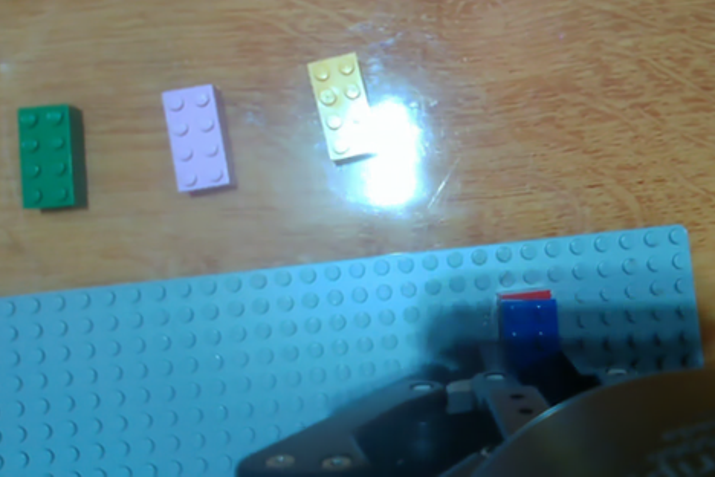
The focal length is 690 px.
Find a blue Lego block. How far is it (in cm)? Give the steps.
Location: (530, 318)
Opposite edges: (502, 335), (558, 332)
Span in the image = √((558 - 502)² + (335 - 332)²) = 56 px
Actual span ≈ 1.8 cm
Distance = focal length × actual span / span in the image = 690 × 1.8 / 56 = 22.2 cm
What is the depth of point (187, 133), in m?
0.22
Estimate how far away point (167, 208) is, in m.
0.23
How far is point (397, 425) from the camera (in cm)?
12.1
